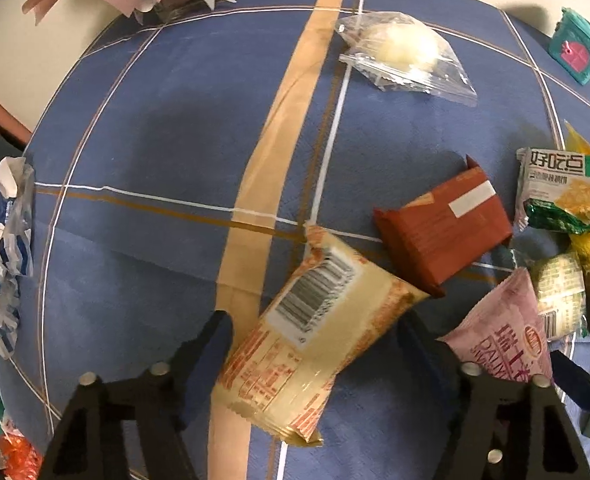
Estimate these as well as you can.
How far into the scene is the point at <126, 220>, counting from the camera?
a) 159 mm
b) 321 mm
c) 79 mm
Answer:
a
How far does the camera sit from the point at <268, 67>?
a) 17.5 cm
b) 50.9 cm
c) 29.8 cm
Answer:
a
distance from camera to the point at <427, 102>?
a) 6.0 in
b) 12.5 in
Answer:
a
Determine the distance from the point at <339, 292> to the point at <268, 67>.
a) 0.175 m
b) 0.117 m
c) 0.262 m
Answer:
a
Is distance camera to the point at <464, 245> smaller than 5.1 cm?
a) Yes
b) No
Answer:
b
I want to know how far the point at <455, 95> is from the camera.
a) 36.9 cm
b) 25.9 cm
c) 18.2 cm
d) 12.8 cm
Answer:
d
